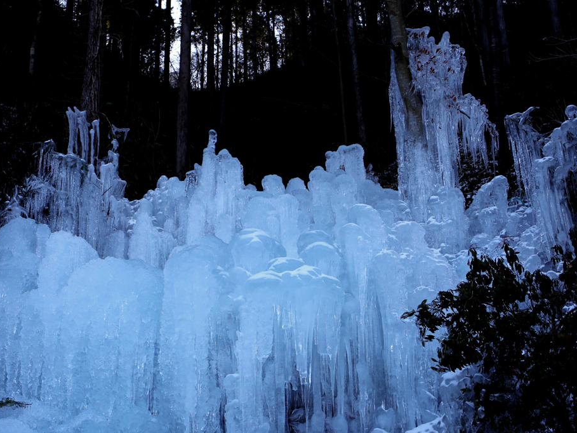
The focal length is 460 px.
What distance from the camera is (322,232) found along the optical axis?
4.95 meters

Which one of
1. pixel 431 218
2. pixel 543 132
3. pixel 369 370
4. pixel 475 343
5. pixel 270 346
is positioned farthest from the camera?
pixel 543 132

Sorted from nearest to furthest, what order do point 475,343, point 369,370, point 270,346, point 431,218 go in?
point 475,343 < point 270,346 < point 369,370 < point 431,218

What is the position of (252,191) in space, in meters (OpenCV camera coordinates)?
(-0.56, -0.39, 7.21)

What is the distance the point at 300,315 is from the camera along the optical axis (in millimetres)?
4294

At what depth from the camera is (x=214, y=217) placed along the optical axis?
684cm

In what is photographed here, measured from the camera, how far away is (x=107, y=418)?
425 centimetres

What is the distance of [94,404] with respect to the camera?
4373 millimetres

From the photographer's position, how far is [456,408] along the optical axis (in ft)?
11.9

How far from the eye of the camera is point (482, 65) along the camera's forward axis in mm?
13430

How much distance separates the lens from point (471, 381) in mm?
3448

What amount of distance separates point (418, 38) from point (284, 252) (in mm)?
5200

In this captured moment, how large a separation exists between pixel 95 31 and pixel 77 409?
7.26 metres

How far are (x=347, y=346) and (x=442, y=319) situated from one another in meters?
1.53

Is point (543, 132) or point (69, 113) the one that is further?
point (543, 132)

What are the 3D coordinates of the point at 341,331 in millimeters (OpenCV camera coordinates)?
(560, 1215, 4884)

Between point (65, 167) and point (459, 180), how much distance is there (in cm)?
807

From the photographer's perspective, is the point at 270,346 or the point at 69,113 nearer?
the point at 270,346

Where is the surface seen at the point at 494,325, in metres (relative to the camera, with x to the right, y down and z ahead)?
(1.51, 0.80, 3.43)

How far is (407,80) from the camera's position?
7.89 metres

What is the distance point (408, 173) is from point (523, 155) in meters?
1.84

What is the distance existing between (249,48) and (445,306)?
21.5 metres

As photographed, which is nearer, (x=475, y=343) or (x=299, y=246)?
(x=475, y=343)
